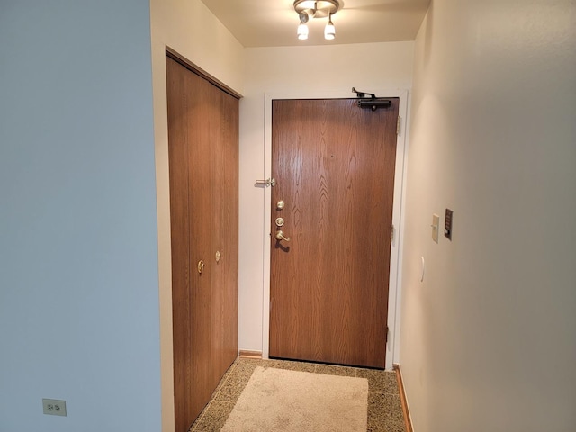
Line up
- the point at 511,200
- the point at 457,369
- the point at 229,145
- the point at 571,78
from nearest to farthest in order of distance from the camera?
1. the point at 571,78
2. the point at 511,200
3. the point at 457,369
4. the point at 229,145

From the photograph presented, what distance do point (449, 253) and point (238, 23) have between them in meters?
1.81

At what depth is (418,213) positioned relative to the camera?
208 centimetres

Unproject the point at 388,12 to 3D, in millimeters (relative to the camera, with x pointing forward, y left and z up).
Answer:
(2014, -554, 1125)

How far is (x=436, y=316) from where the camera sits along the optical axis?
148cm

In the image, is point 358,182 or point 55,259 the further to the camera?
point 358,182

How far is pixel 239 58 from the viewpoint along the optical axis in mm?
2555

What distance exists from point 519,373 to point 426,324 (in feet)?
3.33

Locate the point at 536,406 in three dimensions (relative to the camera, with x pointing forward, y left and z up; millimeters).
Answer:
(651, -444, -340)

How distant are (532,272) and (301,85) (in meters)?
2.21

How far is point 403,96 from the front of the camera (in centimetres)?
249

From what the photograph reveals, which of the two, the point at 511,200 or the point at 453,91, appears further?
the point at 453,91

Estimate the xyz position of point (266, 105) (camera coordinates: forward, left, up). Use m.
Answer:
(2.65, 0.15, 0.80)

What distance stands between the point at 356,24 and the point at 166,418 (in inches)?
92.4

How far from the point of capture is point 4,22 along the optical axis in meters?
1.55

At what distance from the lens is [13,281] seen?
5.54 feet

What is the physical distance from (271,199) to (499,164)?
76.9 inches

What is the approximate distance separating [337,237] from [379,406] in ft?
3.69

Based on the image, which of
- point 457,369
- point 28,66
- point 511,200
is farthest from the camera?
point 28,66

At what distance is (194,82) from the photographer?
1937 millimetres

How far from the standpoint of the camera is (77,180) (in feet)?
5.19

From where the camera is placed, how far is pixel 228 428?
2.06 m

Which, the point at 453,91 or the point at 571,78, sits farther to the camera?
the point at 453,91
